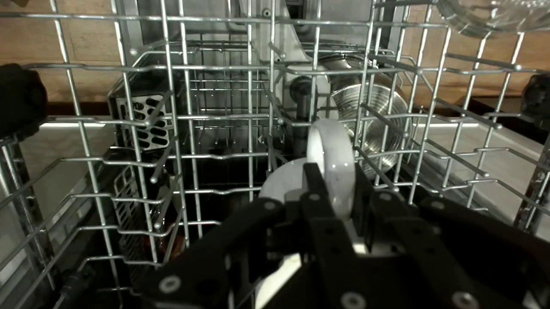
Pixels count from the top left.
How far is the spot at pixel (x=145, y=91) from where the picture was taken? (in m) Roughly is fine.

0.49 meters

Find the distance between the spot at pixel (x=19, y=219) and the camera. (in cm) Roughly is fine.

27 centimeters

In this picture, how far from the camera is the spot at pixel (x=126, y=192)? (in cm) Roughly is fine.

49 centimeters

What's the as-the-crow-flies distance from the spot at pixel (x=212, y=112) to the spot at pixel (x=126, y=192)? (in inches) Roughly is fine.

11 inches

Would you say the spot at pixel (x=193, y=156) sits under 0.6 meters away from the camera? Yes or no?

yes

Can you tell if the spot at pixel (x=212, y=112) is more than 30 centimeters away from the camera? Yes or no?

yes

